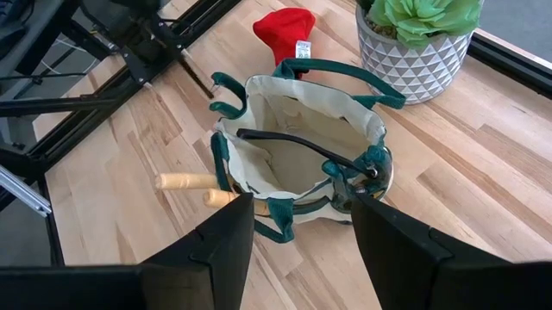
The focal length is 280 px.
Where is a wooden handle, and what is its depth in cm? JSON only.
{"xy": [217, 198], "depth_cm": 24.9}
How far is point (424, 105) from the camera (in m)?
0.391
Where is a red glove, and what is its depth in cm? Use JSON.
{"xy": [285, 27], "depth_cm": 44.6}
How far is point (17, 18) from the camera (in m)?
0.771
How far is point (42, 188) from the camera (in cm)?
59.8
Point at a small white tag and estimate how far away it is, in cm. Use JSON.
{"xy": [304, 44], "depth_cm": 42.0}
